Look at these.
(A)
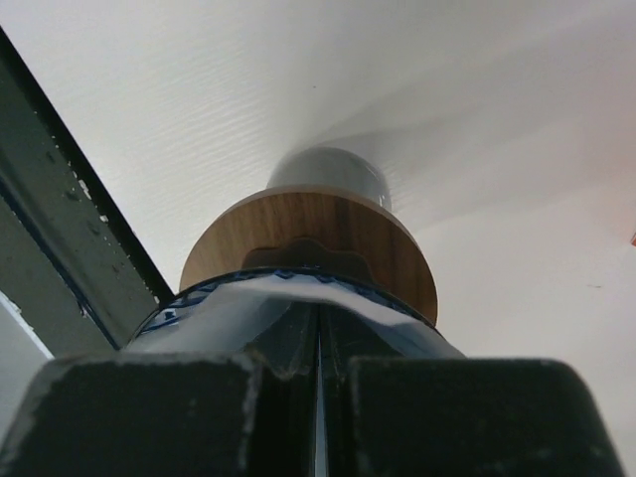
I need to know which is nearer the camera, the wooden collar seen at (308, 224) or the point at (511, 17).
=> The wooden collar seen at (308, 224).
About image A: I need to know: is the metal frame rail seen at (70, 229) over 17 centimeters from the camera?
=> Yes.
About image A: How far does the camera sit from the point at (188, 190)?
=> About 28.0 centimeters.
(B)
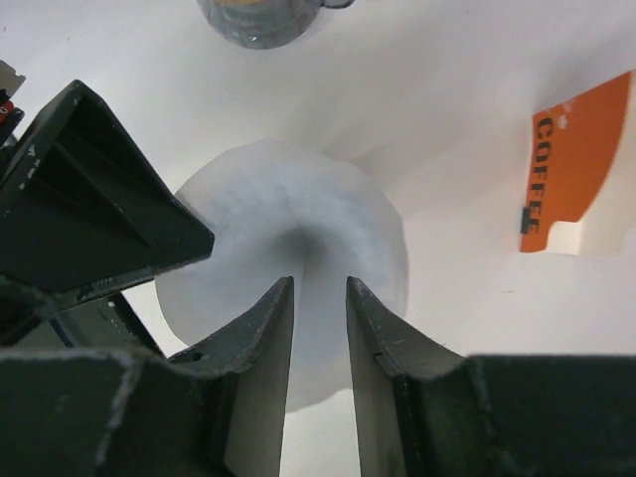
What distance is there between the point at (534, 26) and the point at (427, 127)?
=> About 12.9 centimeters.
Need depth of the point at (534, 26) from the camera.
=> About 34.2 centimeters.
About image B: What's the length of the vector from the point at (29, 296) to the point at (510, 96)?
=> About 37.9 centimeters.
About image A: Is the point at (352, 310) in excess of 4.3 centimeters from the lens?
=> Yes.
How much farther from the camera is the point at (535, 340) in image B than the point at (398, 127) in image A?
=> 11.4 centimeters.
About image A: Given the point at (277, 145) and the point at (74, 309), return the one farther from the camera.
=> The point at (74, 309).
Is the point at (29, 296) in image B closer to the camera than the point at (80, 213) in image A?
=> Yes.
